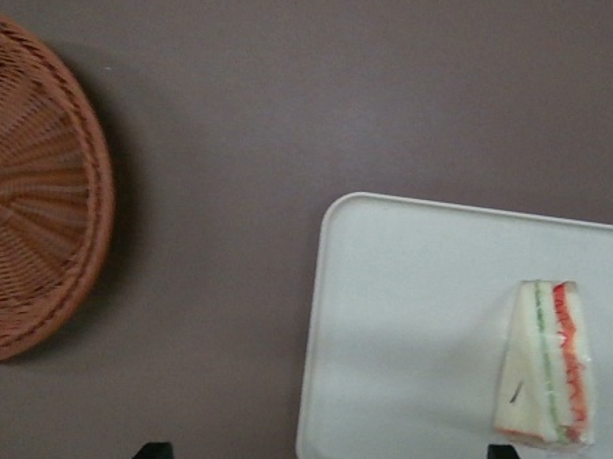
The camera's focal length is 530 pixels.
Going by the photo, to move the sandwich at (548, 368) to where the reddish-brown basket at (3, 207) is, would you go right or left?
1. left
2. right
1. left
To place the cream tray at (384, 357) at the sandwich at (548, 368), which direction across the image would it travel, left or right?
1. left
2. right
2. right
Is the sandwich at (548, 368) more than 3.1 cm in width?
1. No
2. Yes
2. Yes
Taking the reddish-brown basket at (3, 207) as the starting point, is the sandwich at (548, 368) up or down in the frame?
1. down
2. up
1. down
